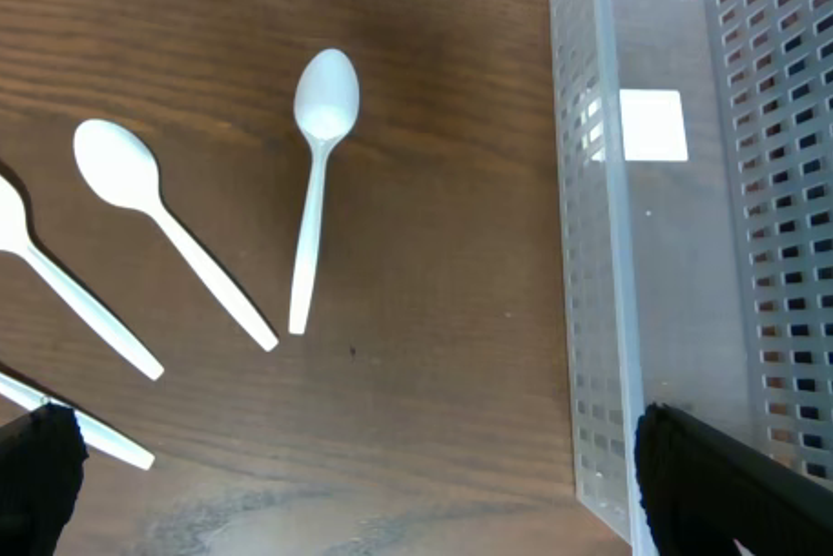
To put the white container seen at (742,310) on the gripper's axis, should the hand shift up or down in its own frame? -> To aim directly at the white container seen at (742,310), the end effector must shift, in its own frame, down.
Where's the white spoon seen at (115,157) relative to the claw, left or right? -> Should be left.
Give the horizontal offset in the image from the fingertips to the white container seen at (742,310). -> From here, 22.4 centimetres right.
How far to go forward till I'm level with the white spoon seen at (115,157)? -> The white spoon seen at (115,157) is 24.5 centimetres ahead.
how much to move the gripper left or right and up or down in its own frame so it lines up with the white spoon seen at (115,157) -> In gripper coordinates, pointing the fingers straight at the white spoon seen at (115,157) calls for a shift of 13.3 centimetres left and 3.8 centimetres down.
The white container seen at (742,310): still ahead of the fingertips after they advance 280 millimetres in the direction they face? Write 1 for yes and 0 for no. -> 0
